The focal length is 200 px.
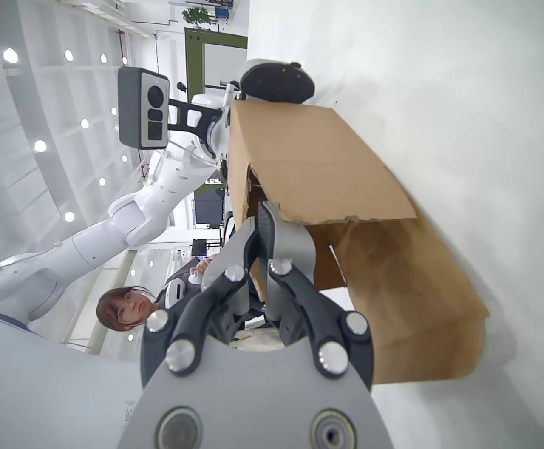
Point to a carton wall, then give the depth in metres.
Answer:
(322, 170), 0.104 metres

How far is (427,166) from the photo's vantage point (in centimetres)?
8.7

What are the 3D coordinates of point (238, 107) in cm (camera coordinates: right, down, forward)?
(-1.9, -7.0, 13.5)

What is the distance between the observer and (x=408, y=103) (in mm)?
95

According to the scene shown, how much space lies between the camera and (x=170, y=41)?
521.4cm

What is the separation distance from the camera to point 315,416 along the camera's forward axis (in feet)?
0.150

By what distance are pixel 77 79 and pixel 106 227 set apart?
6.196m

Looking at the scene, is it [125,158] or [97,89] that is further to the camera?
[125,158]

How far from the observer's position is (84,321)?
3972mm

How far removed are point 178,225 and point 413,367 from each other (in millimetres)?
6439

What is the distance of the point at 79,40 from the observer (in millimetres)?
4078

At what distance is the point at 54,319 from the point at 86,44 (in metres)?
6.059

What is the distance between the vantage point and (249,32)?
1.410 feet

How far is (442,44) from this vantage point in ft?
0.247

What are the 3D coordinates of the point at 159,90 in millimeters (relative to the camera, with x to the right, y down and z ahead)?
(-90, -102, 166)

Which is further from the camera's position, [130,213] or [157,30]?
[157,30]

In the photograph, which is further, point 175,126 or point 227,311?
point 175,126

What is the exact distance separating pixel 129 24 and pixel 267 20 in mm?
7213
